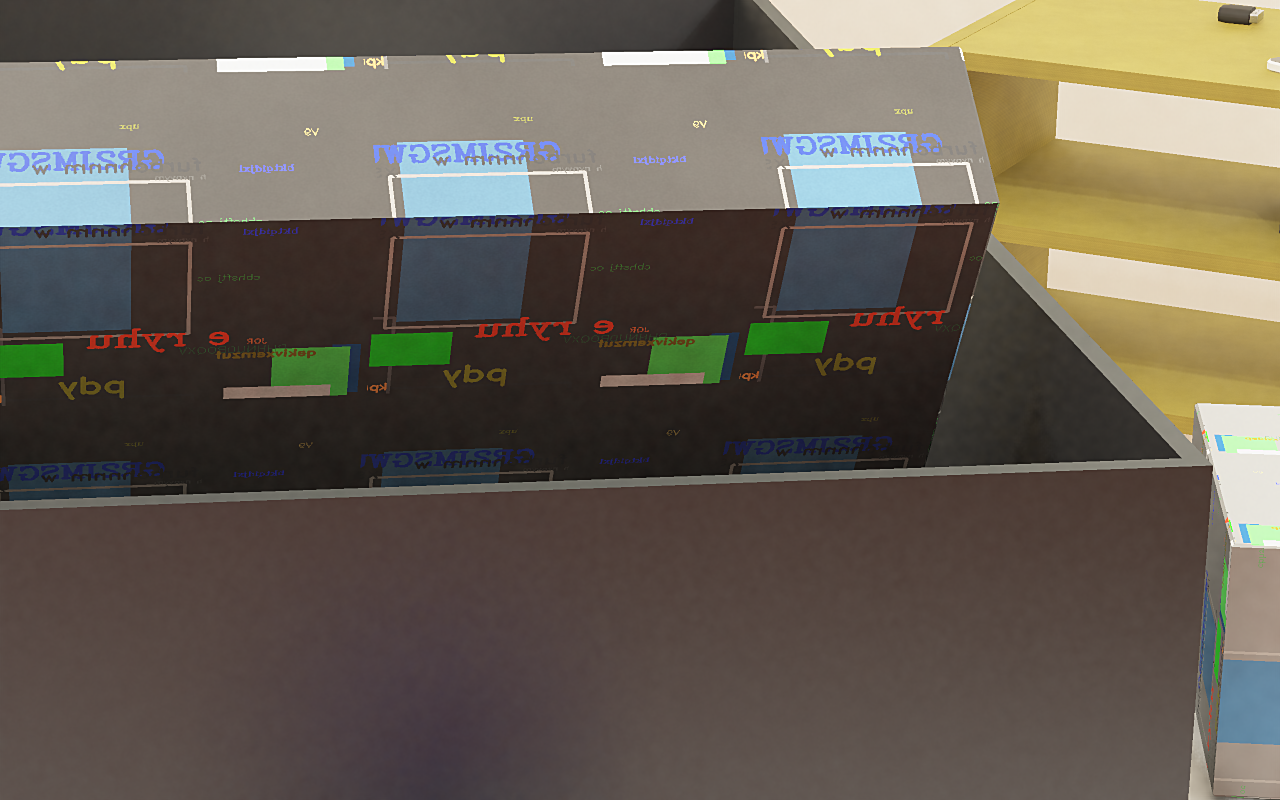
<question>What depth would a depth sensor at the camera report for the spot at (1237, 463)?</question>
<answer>1.055 metres.</answer>
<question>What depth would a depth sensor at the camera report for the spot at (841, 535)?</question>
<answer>0.904 metres.</answer>
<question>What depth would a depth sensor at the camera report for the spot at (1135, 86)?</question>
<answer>2.810 metres.</answer>
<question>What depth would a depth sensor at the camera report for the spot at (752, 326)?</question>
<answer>1.003 metres.</answer>
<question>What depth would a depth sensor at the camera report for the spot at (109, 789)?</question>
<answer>0.893 metres.</answer>
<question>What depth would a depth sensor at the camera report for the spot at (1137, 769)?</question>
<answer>0.939 metres.</answer>
